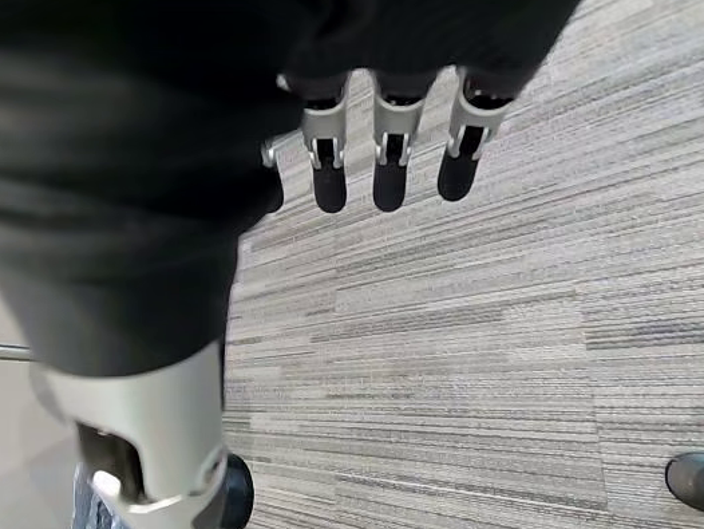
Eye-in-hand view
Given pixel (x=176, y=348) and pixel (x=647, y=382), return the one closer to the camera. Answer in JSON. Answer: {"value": "pixel (x=176, y=348)"}
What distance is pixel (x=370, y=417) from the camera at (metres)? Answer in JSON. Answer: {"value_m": 0.724}
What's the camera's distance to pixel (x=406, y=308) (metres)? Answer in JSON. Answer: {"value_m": 0.724}
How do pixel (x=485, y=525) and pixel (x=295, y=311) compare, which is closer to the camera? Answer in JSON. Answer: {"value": "pixel (x=485, y=525)"}
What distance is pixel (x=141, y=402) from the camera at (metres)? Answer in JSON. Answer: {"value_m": 0.059}
